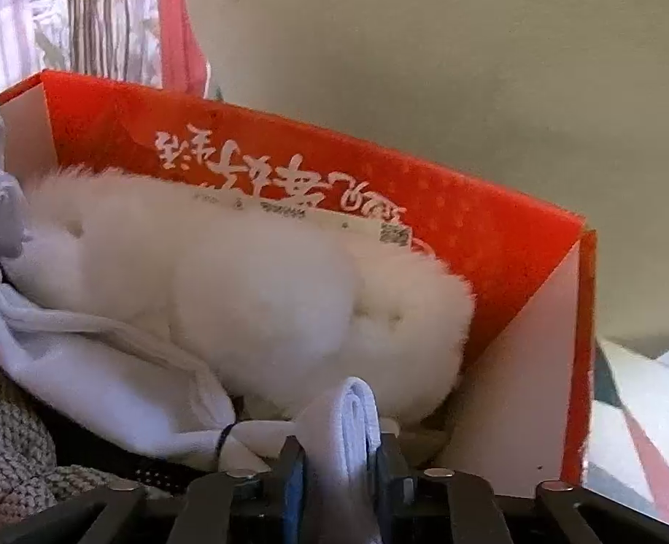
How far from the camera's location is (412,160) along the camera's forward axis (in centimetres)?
22.4

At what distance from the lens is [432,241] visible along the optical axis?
0.238m

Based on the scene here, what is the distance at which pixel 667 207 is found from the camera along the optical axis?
9.88 inches

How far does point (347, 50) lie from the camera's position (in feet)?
0.878

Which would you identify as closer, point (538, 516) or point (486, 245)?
point (538, 516)

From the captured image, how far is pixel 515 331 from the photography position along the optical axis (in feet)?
0.745

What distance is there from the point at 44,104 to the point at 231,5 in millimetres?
123

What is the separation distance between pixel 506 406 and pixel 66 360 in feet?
0.533

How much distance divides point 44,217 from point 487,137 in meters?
0.219

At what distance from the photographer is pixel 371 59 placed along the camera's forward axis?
26.5 centimetres

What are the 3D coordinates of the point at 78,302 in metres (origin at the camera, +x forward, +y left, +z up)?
(0.194, 0.099, -0.010)

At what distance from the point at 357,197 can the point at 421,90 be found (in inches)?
2.85

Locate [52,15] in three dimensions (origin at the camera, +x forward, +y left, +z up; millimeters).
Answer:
(512, 319, 299)

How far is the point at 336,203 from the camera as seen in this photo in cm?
24.6

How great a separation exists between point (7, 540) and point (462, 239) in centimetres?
20.6

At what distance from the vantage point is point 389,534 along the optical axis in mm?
92

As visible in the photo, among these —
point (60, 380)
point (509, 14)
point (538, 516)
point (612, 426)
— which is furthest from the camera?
point (612, 426)

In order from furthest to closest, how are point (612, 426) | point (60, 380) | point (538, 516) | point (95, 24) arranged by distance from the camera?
point (95, 24) > point (612, 426) > point (60, 380) > point (538, 516)

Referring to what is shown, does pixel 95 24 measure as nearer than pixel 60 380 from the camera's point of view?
No

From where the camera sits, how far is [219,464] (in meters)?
0.152

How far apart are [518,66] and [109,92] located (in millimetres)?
203

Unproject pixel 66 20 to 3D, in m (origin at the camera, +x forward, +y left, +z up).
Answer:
(0.532, 0.309, 0.300)

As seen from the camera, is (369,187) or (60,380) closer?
(60,380)
